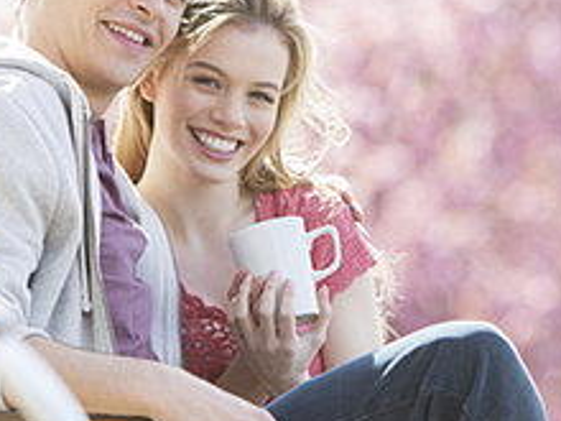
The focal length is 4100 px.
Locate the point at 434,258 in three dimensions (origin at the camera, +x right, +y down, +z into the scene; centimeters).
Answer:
(76, 24, 2006)

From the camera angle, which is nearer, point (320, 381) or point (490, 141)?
point (320, 381)

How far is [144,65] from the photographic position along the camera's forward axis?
17.6 ft

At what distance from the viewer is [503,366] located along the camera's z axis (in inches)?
170

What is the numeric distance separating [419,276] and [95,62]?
14.8m

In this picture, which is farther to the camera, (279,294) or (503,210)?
(503,210)

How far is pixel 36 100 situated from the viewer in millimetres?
4622

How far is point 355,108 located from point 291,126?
15048 millimetres

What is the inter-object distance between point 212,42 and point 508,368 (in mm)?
1561

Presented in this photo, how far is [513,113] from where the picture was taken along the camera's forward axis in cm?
2091

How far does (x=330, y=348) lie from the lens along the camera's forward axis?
580 cm

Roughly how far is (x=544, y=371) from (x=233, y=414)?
1648cm

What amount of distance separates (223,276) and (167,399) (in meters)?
1.66

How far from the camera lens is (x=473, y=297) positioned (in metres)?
20.2

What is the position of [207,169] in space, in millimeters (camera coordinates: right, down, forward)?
(-101, -57, 5730)

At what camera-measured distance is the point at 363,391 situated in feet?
14.5

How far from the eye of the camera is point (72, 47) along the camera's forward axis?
5350 mm

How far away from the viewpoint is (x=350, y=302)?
579 centimetres

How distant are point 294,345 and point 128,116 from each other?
1041 millimetres

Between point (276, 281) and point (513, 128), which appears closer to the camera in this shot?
point (276, 281)

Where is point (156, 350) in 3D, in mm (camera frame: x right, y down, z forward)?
(-156, 177, 5165)
